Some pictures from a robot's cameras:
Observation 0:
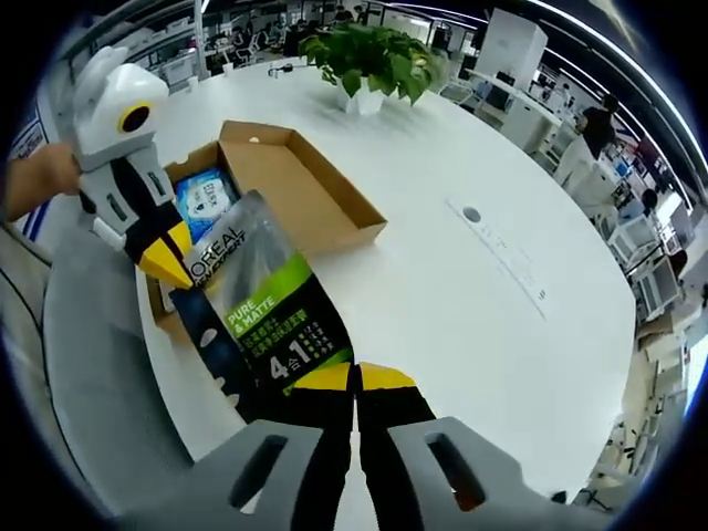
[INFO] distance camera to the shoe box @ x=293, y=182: 13 inches
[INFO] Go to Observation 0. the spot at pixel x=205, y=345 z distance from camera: 6 inches
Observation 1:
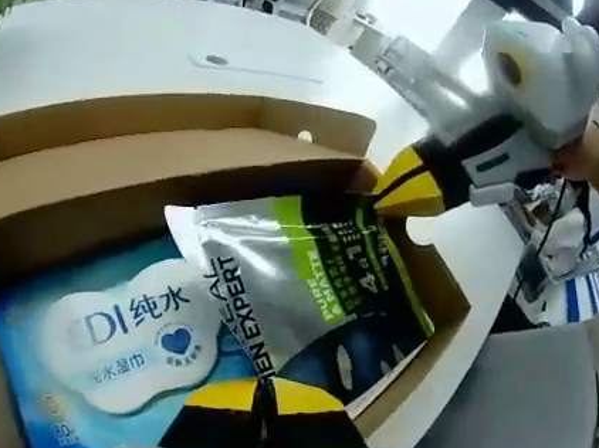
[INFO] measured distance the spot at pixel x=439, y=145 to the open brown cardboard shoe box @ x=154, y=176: 7 inches
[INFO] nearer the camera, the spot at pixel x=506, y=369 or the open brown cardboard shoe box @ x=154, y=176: the open brown cardboard shoe box @ x=154, y=176
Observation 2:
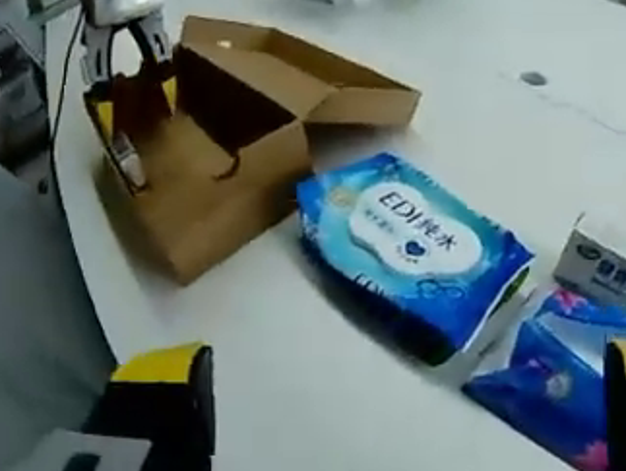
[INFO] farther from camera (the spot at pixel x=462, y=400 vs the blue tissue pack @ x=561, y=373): the spot at pixel x=462, y=400
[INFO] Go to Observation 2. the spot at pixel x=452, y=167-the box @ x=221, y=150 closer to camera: the spot at pixel x=452, y=167
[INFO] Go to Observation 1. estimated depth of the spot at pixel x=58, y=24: 14 inches
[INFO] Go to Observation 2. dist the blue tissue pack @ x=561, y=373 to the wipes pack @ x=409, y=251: 5 inches
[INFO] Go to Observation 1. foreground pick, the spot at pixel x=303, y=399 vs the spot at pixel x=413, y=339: the spot at pixel x=303, y=399
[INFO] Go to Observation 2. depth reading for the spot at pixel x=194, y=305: 13 inches
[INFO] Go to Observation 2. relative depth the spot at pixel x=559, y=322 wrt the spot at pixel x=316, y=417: -2 inches
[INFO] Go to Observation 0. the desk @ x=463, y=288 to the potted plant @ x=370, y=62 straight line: 21 inches
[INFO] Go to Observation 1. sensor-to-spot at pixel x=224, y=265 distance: 5 inches
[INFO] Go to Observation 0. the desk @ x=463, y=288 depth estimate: 13 inches
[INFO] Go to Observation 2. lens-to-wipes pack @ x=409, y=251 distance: 11 inches
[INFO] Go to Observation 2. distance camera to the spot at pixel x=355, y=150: 17 inches
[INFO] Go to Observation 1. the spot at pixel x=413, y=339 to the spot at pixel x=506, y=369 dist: 9 inches
